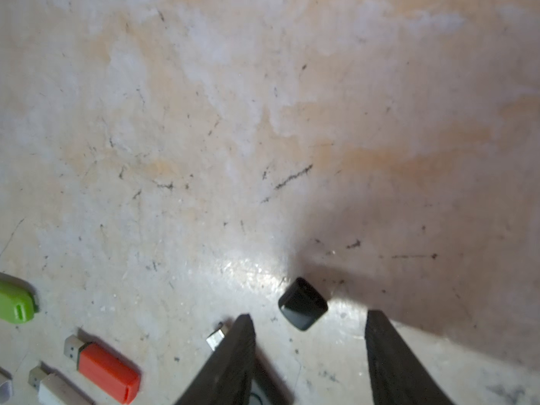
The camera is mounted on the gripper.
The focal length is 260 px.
Q: Up or down in my own frame, to aim at the red drive at <117, 379>?
A: down
